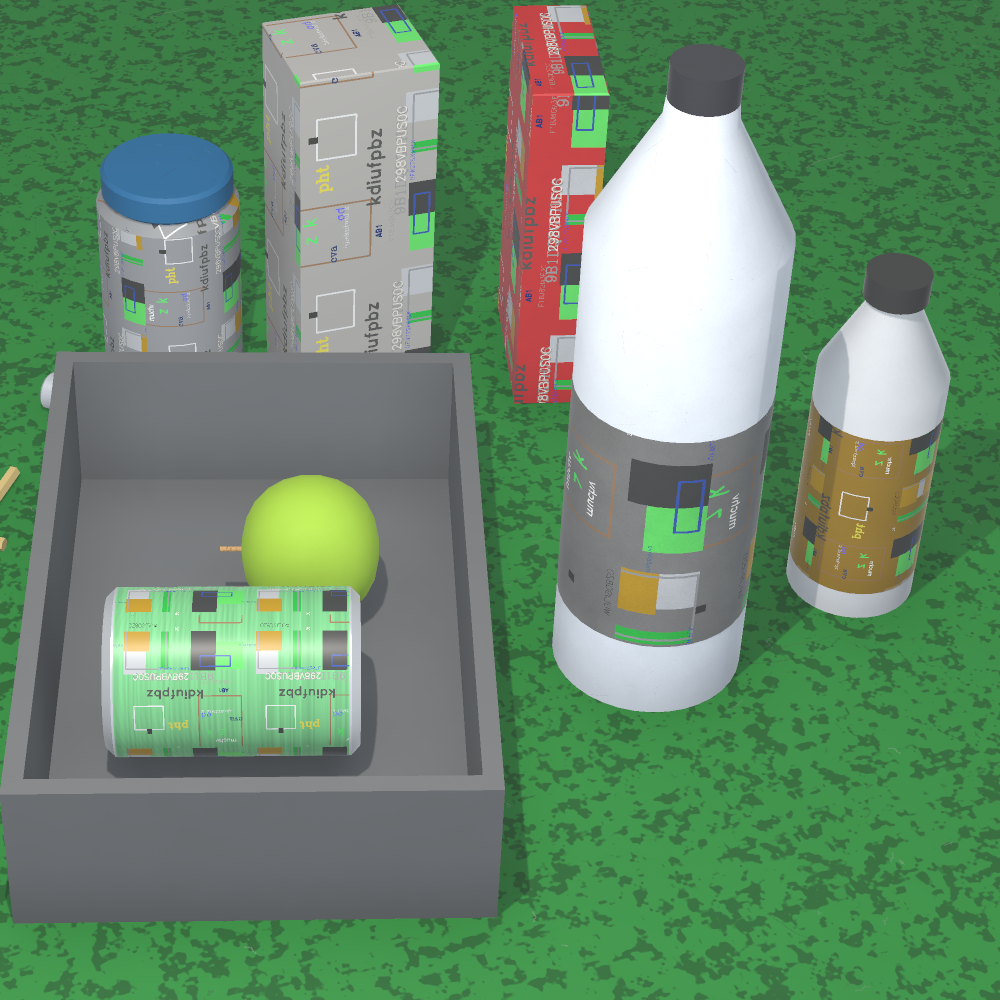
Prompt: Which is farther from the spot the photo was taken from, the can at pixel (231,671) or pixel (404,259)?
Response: Pixel (404,259).

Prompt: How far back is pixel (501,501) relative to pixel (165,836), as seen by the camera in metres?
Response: Around 0.26m.

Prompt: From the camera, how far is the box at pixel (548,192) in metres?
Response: Around 1.29m.

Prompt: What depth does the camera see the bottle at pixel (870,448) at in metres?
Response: Around 1.19m.

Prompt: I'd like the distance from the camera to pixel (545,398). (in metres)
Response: Around 1.37m.

